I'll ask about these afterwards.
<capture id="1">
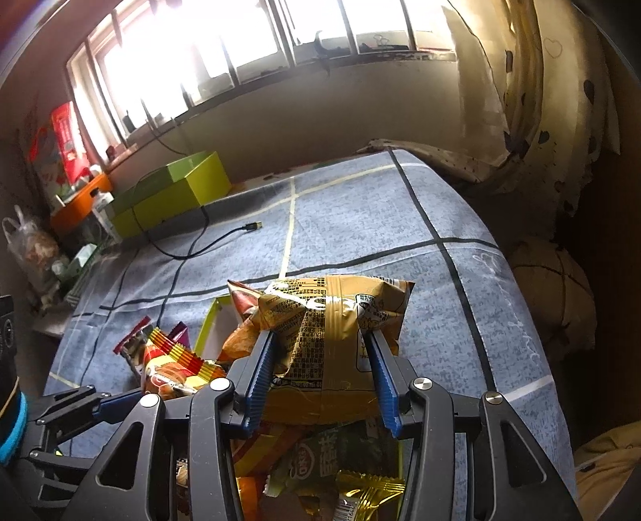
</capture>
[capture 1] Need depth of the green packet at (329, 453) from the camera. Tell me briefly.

It's roughly 107 mm from the lens.

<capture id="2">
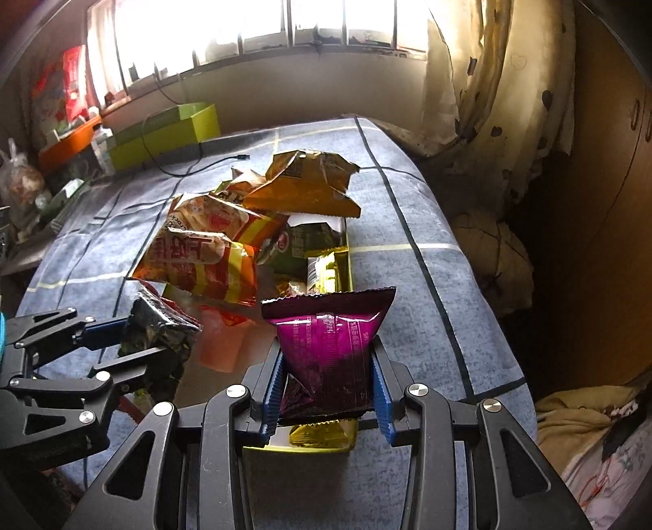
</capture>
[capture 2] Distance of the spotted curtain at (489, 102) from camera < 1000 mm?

Yes

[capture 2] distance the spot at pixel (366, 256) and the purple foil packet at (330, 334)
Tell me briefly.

About 145 mm apart.

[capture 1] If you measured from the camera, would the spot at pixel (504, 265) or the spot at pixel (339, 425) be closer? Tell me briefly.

The spot at pixel (339, 425), I think.

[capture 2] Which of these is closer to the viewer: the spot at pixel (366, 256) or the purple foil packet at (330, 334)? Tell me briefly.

The purple foil packet at (330, 334), I think.

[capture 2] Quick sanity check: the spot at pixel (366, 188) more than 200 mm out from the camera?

Yes

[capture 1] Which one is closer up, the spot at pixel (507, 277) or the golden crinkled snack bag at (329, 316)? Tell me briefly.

Closer: the golden crinkled snack bag at (329, 316)

